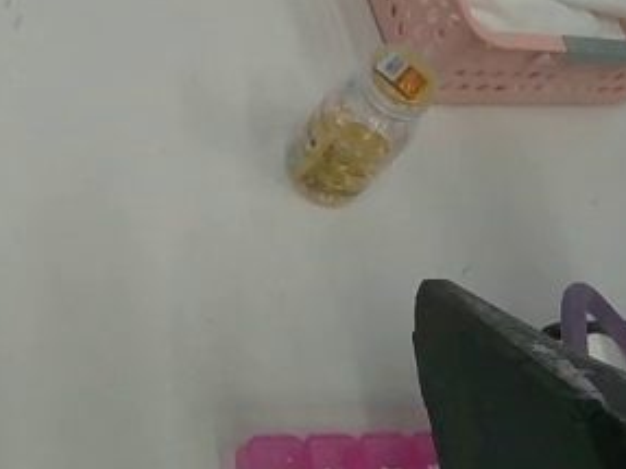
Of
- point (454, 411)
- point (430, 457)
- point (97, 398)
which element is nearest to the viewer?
point (454, 411)

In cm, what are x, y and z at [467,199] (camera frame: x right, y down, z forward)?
(9.3, -2.2, 54.4)

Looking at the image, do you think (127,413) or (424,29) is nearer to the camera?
(127,413)

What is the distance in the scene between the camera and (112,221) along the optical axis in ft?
1.410

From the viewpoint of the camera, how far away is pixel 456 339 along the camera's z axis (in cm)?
13.1

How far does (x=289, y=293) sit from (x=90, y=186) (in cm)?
11.9

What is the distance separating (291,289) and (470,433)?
0.334 m

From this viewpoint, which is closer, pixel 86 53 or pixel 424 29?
pixel 86 53

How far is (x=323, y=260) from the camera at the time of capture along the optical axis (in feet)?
1.564

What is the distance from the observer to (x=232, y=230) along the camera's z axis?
0.460 m

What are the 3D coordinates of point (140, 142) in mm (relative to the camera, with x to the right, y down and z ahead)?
(-95, -50, 459)

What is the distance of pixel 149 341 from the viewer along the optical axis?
41.1 centimetres

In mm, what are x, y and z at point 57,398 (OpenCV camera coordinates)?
(-116, 75, 379)

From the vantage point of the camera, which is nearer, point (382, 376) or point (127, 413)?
point (127, 413)

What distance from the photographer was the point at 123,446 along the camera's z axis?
1.259 ft

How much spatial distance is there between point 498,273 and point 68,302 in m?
0.258

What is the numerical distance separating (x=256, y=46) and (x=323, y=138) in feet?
0.340

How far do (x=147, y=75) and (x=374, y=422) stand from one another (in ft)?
0.746

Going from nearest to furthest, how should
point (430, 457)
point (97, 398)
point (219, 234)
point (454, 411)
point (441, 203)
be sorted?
point (454, 411) < point (97, 398) < point (430, 457) < point (219, 234) < point (441, 203)

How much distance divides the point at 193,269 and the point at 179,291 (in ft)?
0.049

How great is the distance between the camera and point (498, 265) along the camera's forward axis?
20.84 inches

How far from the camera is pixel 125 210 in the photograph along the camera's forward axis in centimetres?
43.7

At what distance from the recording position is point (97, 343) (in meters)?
0.399
